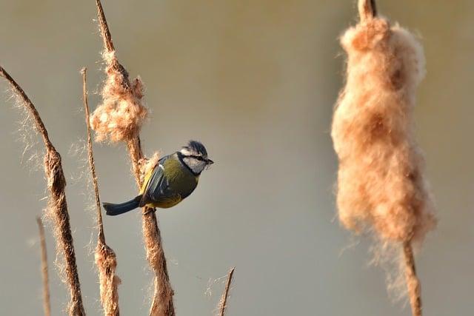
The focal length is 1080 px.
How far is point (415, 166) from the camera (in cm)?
84.4
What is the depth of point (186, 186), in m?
1.08
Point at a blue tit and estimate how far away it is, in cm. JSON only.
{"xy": [168, 180], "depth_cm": 104.7}
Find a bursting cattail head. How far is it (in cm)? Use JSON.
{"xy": [380, 135], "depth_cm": 85.2}
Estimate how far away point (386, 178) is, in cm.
84.6
